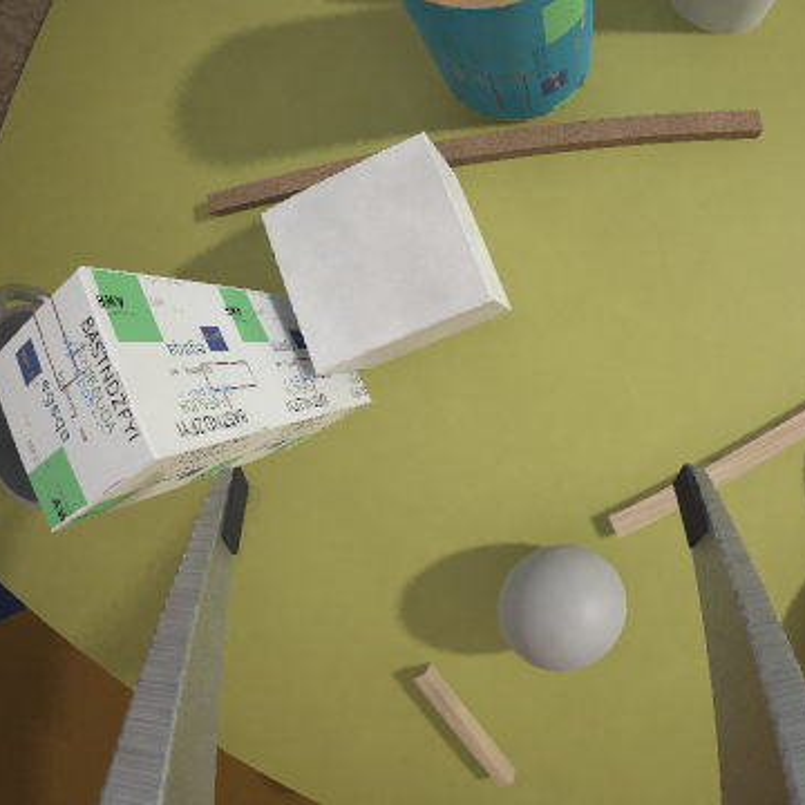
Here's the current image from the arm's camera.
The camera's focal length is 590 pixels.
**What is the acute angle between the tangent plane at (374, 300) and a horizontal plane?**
0 deg

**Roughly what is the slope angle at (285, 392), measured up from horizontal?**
90 deg

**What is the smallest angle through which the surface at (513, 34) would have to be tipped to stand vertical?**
0 deg

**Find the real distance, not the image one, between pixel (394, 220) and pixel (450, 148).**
7.0 centimeters

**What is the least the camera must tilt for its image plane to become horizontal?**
17 deg

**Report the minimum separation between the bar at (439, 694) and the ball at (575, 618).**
5.7 centimeters

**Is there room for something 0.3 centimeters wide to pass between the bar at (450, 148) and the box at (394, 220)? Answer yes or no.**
yes

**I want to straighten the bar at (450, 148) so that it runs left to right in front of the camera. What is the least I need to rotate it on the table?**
6 deg

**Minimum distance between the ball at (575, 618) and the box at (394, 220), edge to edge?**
10.2 centimeters

